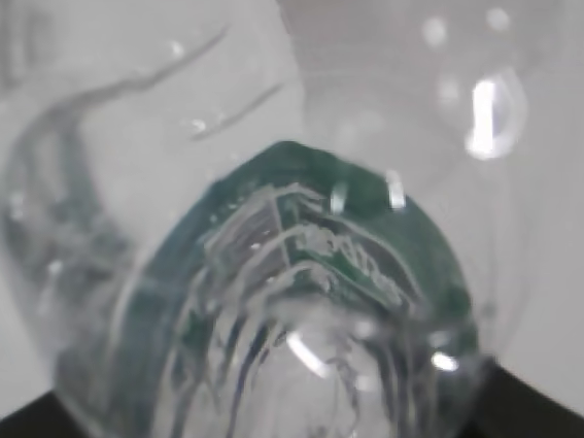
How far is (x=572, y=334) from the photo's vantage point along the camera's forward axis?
1.036 feet

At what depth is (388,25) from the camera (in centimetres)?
34.3

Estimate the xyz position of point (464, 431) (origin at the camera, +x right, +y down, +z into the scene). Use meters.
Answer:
(0.023, 0.029, 0.071)

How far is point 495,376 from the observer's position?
84 mm

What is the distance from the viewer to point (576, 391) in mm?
316

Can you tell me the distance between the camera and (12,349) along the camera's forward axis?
1.222ft

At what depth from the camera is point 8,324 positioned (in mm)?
369

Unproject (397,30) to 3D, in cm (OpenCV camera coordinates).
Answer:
(7.2, -13.0, 34.4)

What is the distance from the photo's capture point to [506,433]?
0.214 feet

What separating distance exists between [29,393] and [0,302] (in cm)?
7.6

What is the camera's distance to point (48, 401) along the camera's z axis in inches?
2.91
